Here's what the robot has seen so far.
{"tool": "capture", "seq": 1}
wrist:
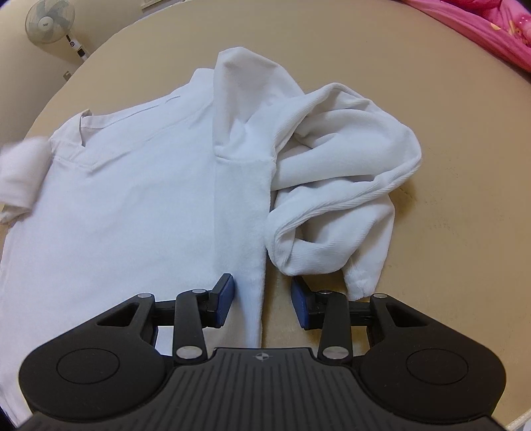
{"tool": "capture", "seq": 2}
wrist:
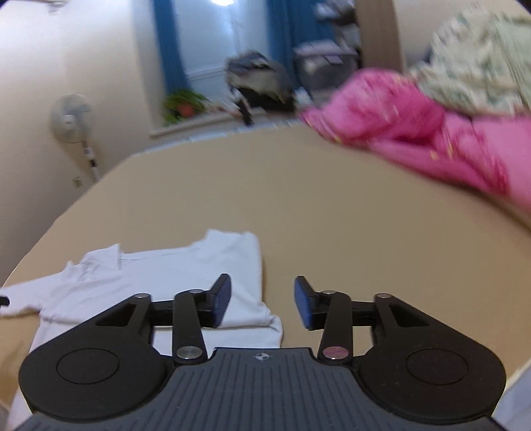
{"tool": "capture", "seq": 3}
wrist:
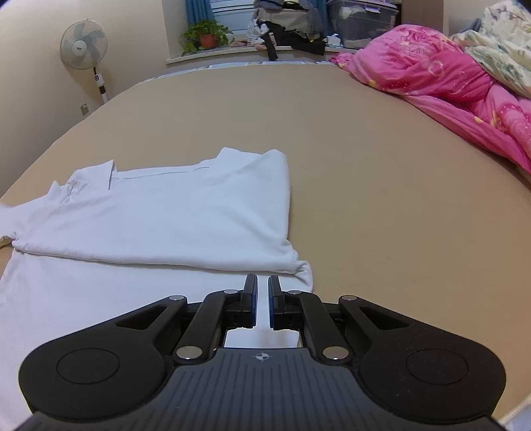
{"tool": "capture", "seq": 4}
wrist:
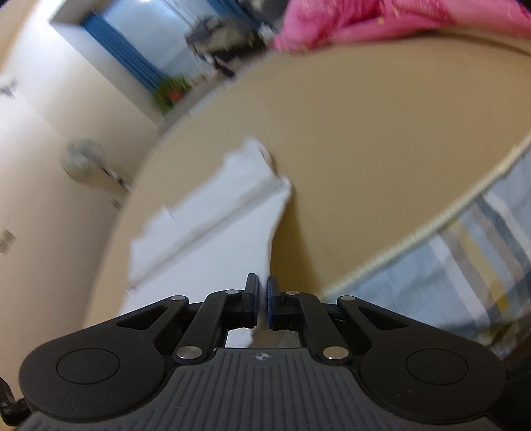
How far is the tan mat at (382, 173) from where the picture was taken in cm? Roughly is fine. 33 cm
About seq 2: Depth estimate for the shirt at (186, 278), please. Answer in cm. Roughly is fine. 41 cm
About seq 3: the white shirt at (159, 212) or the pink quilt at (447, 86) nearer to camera the white shirt
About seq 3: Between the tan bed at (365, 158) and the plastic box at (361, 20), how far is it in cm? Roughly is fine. 183 cm
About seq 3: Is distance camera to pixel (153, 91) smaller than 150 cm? yep
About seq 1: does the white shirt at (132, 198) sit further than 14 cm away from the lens yep
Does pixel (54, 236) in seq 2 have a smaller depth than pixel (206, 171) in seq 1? nope
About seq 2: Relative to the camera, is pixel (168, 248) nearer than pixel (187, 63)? yep
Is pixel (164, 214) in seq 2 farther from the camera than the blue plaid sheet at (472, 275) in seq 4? yep
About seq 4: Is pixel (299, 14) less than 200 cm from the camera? yep
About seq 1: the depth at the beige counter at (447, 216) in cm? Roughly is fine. 16 cm
